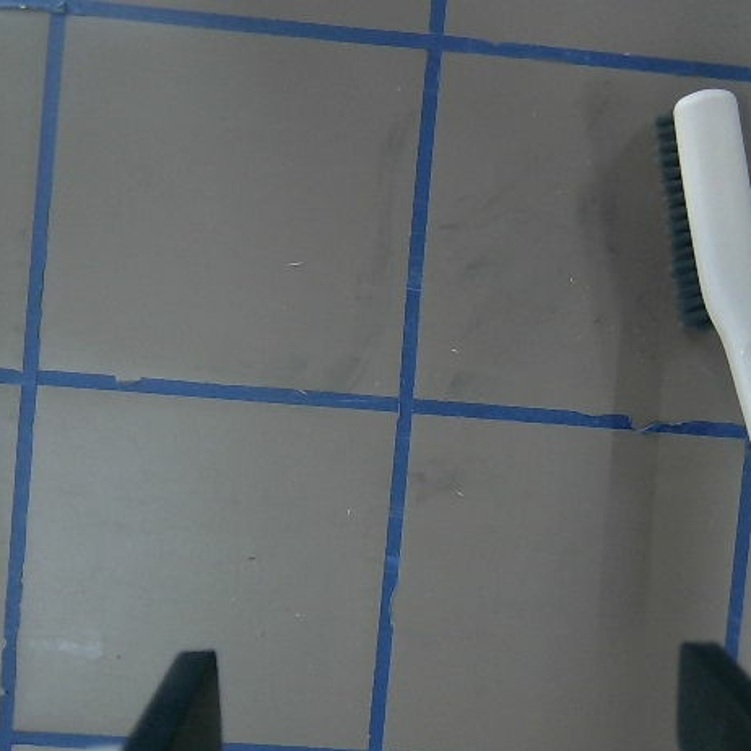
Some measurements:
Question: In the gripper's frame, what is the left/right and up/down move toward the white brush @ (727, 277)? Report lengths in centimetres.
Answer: right: 19 centimetres, up: 10 centimetres

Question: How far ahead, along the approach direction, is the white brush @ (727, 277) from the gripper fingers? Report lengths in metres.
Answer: about 0.30 metres

